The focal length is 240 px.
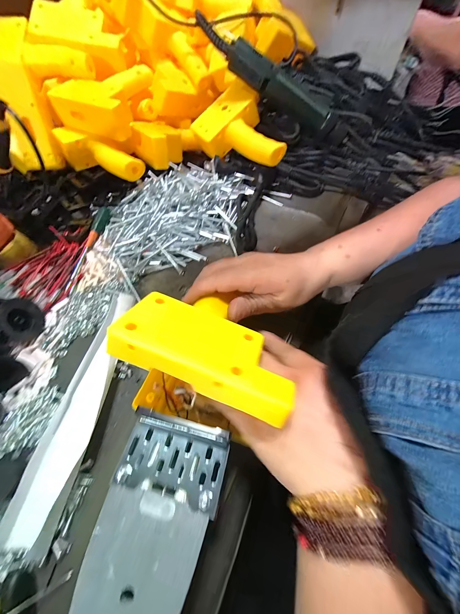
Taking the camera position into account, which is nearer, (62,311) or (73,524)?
(73,524)

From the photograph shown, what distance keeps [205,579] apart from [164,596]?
0.063 m

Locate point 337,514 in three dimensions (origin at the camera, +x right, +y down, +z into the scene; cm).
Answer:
(5.7, 10.9, 12.8)

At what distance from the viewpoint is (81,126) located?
0.377m

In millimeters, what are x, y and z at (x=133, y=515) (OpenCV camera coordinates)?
(-64, 138, 160)

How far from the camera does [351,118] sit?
0.410 meters

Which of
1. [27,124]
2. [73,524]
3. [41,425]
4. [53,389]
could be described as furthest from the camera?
[27,124]

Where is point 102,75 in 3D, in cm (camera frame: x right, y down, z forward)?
(-21.1, -38.5, 40.2)

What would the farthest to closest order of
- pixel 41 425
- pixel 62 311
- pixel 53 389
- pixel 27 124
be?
1. pixel 27 124
2. pixel 62 311
3. pixel 53 389
4. pixel 41 425

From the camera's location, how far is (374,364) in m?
0.160

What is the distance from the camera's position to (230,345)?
173 mm

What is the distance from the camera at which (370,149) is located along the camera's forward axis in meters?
0.428

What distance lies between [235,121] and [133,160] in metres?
0.172

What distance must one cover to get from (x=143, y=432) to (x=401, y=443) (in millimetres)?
168

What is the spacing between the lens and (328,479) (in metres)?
0.137

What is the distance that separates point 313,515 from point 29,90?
0.574 meters

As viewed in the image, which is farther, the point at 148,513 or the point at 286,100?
the point at 286,100

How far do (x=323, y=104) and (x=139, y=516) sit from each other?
1.855ft

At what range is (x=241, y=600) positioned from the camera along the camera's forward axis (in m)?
0.446

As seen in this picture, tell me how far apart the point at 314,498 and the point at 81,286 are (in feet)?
1.085

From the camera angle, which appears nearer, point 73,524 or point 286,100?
point 73,524

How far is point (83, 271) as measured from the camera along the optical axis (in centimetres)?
32.6

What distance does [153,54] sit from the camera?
429mm
